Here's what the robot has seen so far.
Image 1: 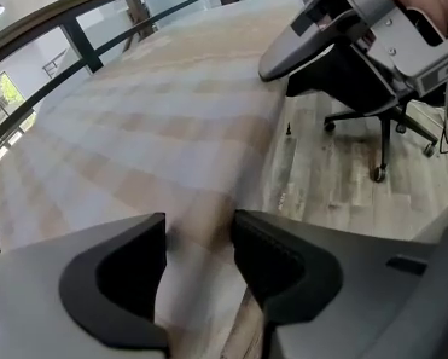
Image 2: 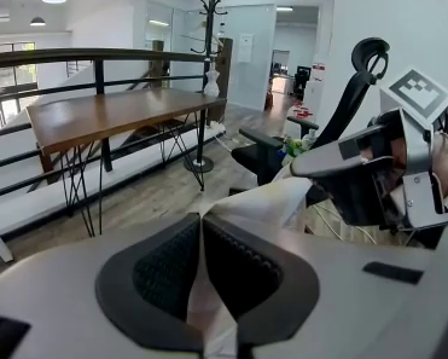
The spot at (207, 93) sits 1.319 m from the camera.
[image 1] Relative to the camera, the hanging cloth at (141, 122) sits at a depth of 0.158 m.
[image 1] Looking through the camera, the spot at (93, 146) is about 0.164 m away.
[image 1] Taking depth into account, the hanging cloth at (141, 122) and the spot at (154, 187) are 0.074 m apart.
